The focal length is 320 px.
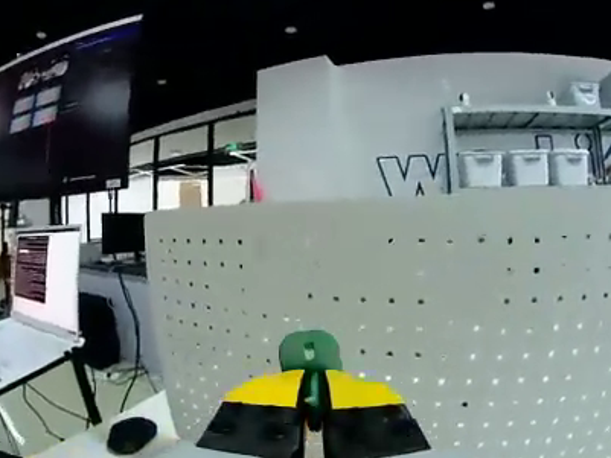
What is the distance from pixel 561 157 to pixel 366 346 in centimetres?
223.5

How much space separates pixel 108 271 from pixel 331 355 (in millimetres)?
2745

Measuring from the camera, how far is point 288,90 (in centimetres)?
285.6

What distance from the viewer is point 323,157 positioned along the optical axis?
278.8cm

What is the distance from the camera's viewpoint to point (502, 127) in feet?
7.26

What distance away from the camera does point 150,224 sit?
397 millimetres

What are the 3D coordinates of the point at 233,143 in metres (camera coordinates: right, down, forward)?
(-0.912, -1.081, 3.939)

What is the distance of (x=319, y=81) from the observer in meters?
2.77

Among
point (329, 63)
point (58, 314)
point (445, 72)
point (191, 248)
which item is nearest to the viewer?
point (191, 248)

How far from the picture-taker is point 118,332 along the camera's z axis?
7.444 feet

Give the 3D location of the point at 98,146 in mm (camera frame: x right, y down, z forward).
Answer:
(-369, -143, 474)

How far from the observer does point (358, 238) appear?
0.921 feet

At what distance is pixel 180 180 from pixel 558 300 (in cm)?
464.5

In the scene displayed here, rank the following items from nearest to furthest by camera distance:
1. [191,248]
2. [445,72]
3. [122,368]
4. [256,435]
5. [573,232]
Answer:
[256,435] < [573,232] < [191,248] < [122,368] < [445,72]

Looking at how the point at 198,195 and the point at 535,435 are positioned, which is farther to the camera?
the point at 198,195

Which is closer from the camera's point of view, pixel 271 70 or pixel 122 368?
pixel 122 368

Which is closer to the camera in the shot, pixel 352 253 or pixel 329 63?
pixel 352 253

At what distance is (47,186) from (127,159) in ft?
0.65

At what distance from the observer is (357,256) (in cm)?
28.2

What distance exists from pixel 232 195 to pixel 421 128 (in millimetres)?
2418

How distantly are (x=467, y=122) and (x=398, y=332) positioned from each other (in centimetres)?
238.5

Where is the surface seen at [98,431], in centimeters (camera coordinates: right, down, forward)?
(-36.5, 35.9, 39.6)

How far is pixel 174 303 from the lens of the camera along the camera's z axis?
15.10 inches
